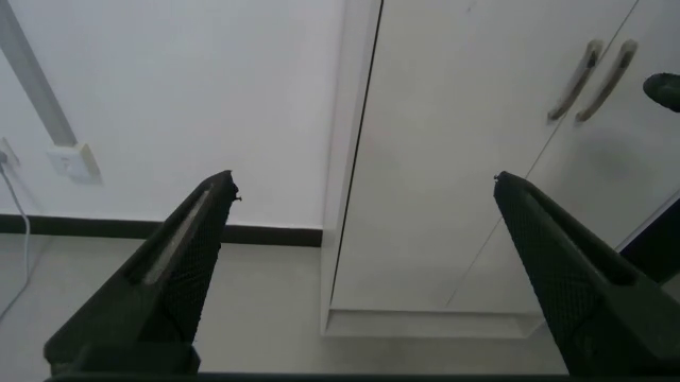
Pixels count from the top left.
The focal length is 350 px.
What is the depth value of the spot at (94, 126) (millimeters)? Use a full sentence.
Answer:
The camera depth at the spot at (94, 126) is 591 mm.
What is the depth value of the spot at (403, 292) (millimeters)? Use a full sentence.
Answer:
The camera depth at the spot at (403, 292) is 573 mm.
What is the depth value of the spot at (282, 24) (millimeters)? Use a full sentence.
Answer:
The camera depth at the spot at (282, 24) is 500 mm.
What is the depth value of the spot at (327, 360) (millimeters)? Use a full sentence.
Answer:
The camera depth at the spot at (327, 360) is 660 mm.
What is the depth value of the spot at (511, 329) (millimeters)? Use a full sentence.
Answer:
The camera depth at the spot at (511, 329) is 751 mm.
